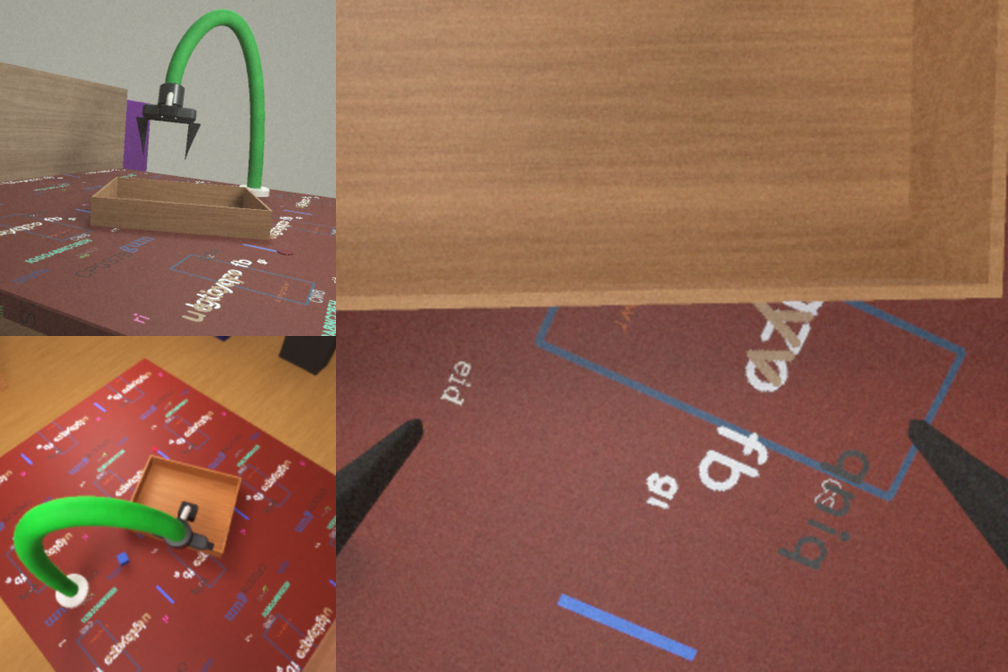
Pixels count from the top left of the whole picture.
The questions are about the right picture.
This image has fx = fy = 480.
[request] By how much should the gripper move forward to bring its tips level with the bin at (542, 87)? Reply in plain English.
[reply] Roughly 12.4 centimetres.
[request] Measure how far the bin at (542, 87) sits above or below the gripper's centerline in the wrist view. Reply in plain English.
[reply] Looks like 7.3 centimetres up.
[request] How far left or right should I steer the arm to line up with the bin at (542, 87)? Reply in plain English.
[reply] From here, 4.8 centimetres to the left.
